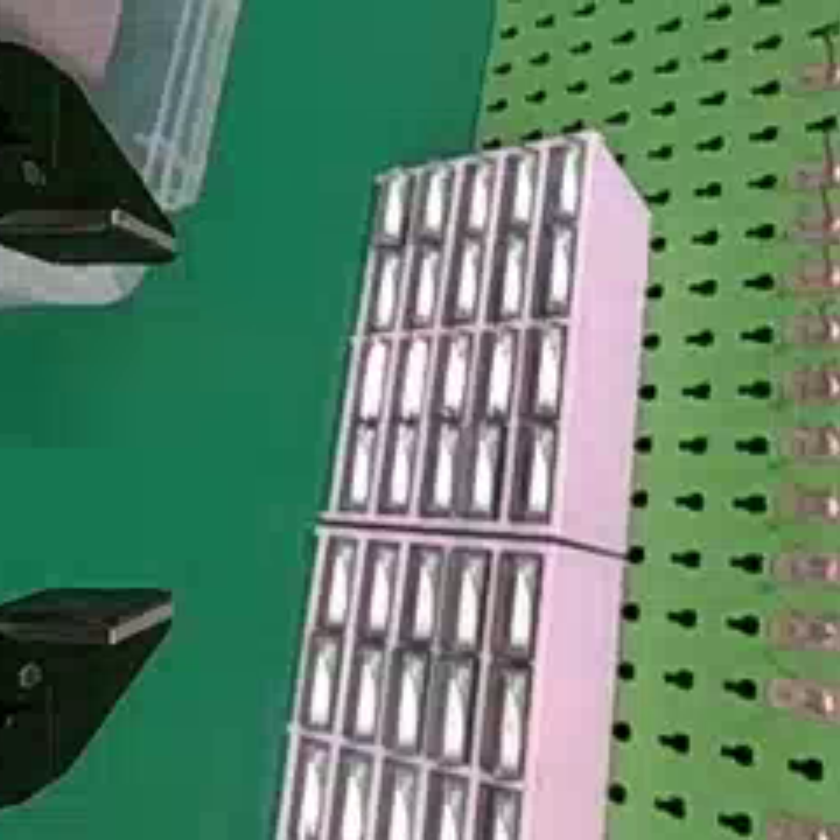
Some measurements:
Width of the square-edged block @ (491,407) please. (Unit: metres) 0.252 m
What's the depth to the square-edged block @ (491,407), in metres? 0.588 m
